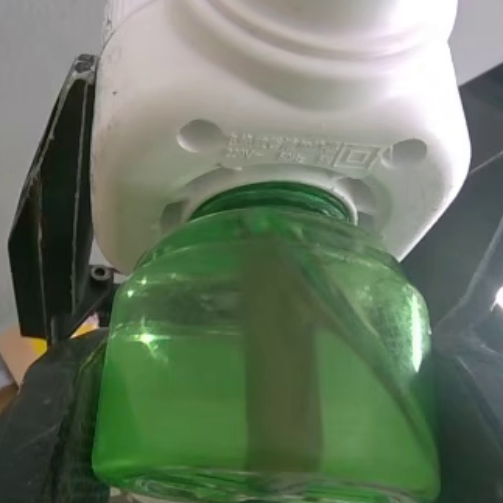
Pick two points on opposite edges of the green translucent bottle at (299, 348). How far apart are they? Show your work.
Actual span ~ 4.0 cm
Edges: (108, 348), (429, 348)
Span in pixels = 429 - 108 = 321 px
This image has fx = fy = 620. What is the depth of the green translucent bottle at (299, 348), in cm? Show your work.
Depth = focal length * actual span / span in pixels = 620 * 4.0 / 321 = 7.7 cm
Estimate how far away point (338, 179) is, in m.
0.087
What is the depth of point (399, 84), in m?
0.075
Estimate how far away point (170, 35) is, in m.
0.076
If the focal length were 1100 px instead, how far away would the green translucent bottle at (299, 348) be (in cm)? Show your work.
Depth = focal length * actual span / span in pixels = 1100 * 4.0 / 321 = 13.7 cm
